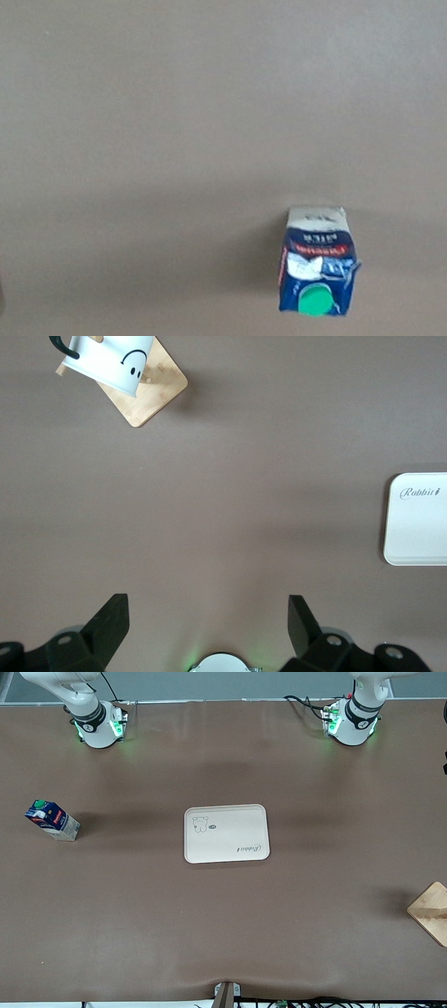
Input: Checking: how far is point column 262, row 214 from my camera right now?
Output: 0.677 m.
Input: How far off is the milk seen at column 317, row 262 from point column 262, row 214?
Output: 0.206 m.
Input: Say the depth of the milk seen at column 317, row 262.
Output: 0.476 m.
